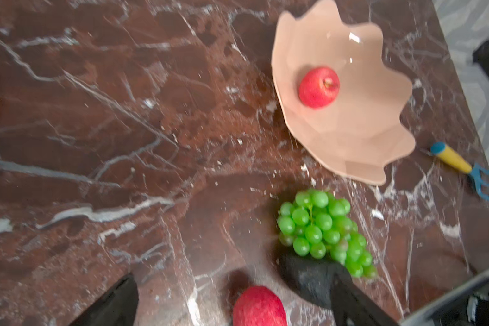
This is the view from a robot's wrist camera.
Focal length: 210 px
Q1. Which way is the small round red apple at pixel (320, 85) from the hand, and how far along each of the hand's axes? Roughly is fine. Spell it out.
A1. five inches to the right, two inches up, ten inches forward

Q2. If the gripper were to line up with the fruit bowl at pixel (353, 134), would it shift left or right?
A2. right

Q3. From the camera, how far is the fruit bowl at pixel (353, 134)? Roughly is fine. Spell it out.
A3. fourteen inches

